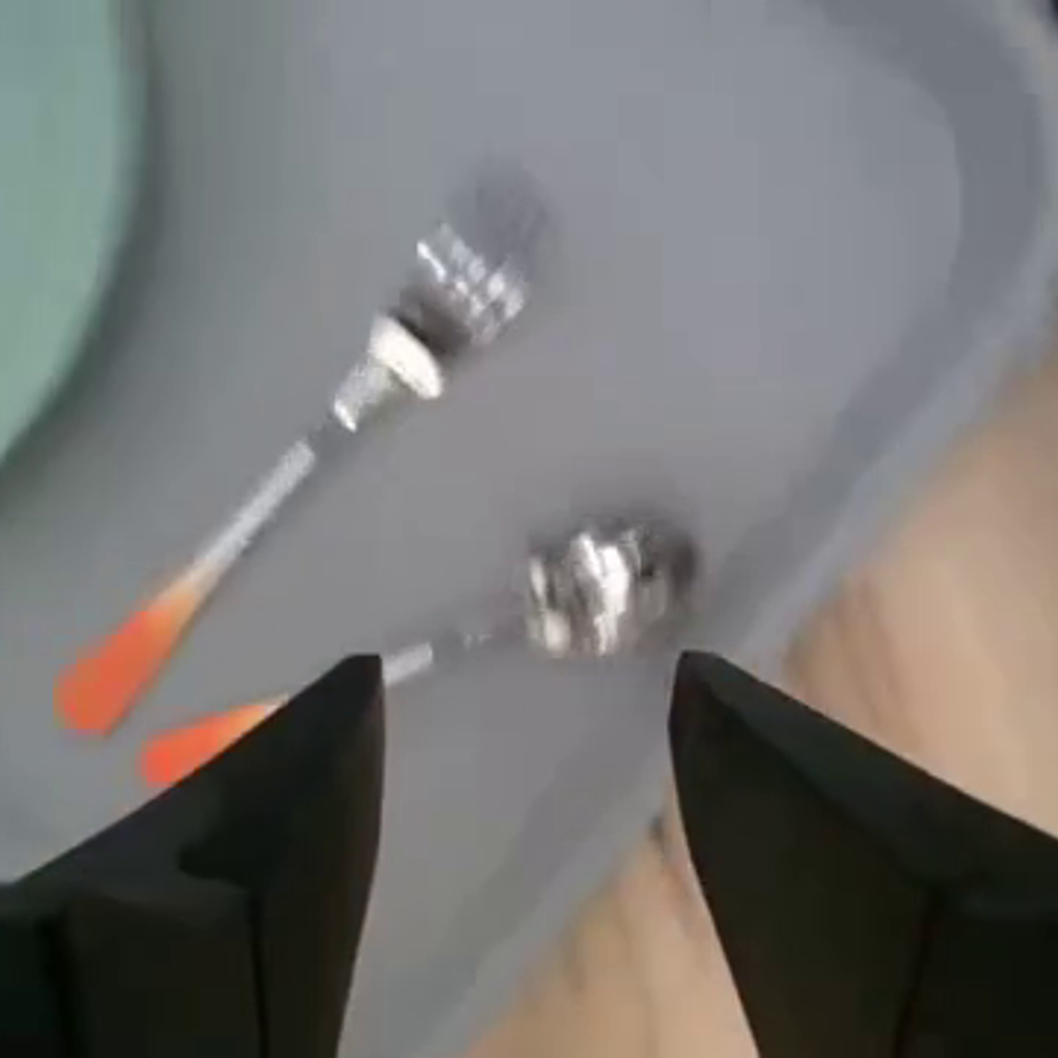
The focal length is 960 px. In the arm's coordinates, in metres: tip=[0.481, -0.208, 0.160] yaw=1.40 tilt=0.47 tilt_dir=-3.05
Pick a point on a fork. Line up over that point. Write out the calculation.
Fork: pixel (263, 506)
Where the gripper would land: (550, 653)
Gap right in the picture ≈ -0.084 m
Gap up in the picture ≈ 0.041 m
Picture right, in the arm's axes = (cos(yaw), sin(yaw)) = (cos(1.40), sin(1.40)) = (0.170, 0.985)
Picture up, in the arm's axes = (-sin(yaw), cos(yaw)) = (-0.985, 0.170)
Move = gap right · picture right + gap up · picture up = -0.084 · (0.170, 0.985) + 0.041 · (-0.985, 0.170) = (-0.055, -0.076) m
New position = tip + move = (0.481, -0.208) + (-0.055, -0.076) = (0.426, -0.284) m
Distance to move = √((-0.055)² + (-0.076)²) = 0.094 m
Already lined up (within 0.02 m)? 0.094 ≥ 0.02, so no
